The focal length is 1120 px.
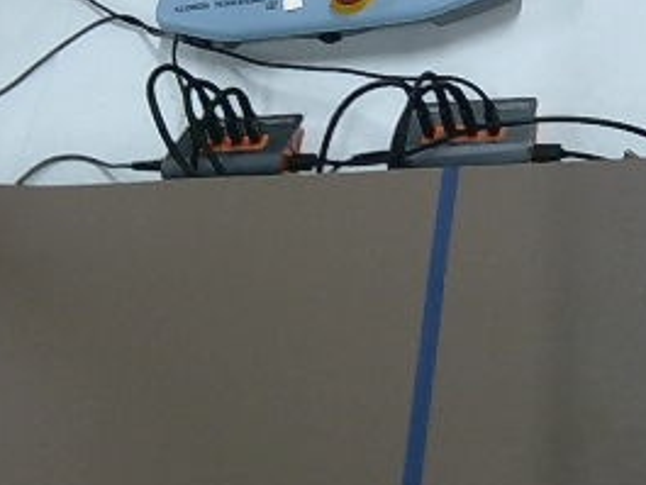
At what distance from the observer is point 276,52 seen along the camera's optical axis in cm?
86.6

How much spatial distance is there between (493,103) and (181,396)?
28.0cm

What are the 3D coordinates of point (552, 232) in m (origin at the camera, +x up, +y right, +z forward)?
(0.005, 0.123, 0.599)

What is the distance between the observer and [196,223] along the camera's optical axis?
679 millimetres

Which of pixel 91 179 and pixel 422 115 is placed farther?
pixel 91 179

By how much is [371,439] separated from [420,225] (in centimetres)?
12.3

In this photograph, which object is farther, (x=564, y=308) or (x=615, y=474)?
(x=564, y=308)

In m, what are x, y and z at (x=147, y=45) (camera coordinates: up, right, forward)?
(0.162, -0.143, 0.922)

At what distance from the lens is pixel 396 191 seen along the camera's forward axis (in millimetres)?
645

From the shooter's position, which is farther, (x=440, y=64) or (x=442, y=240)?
(x=440, y=64)

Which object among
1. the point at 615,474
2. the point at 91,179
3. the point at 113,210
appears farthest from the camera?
the point at 91,179

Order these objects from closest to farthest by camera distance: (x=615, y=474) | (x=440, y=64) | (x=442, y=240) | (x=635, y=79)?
1. (x=615, y=474)
2. (x=442, y=240)
3. (x=635, y=79)
4. (x=440, y=64)

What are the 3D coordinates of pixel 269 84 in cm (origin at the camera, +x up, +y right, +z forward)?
(12.1, -4.1, 85.3)

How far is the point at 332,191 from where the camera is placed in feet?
2.163

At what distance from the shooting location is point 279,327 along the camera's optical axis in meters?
0.627

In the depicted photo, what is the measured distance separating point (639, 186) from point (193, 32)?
41.3cm

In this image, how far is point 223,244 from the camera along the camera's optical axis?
26.20 inches

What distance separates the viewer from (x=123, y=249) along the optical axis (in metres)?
0.689

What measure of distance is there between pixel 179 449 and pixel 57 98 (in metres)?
0.413

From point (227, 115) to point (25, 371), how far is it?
0.736 ft

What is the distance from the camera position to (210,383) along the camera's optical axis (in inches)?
24.60

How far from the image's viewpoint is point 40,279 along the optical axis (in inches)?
27.45

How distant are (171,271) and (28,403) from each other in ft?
0.352
